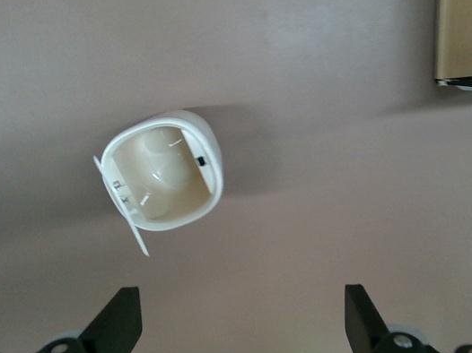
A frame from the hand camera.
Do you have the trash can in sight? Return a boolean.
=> True
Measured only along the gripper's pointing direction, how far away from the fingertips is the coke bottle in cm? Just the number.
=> No coke bottle visible
